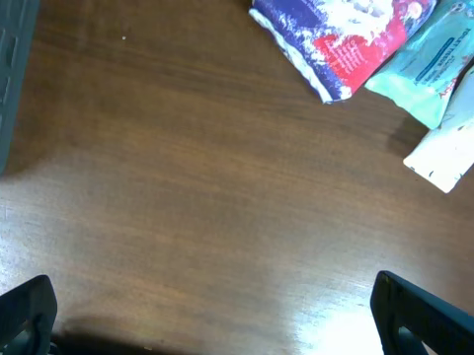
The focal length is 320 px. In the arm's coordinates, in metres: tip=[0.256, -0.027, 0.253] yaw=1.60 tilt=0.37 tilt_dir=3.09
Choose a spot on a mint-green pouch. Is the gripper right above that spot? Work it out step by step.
Mint-green pouch: at (464, 31)
Going straight down, the gripper lands at: (207, 188)
Offset right in the picture ≈ 0.245 m
Offset up in the picture ≈ 0.160 m
Picture right, in the arm's axes = (cos(yaw), sin(yaw)) = (cos(1.60), sin(1.60)) = (-0.029, 1.000)
Picture up, in the arm's axes = (-sin(yaw), cos(yaw)) = (-1.000, -0.029)
Move = offset right × picture right + offset up × picture up = 0.245 × (-0.029, 1.000) + 0.160 × (-1.000, -0.029) = (-0.167, 0.240) m
New position = tip + move = (0.256, -0.027) + (-0.167, 0.240) = (0.089, 0.213) m
Distance to move = √((-0.167)² + 0.240²) = 0.292 m
Lined up (within 0.02 m)? 0.292 ≥ 0.02, so no
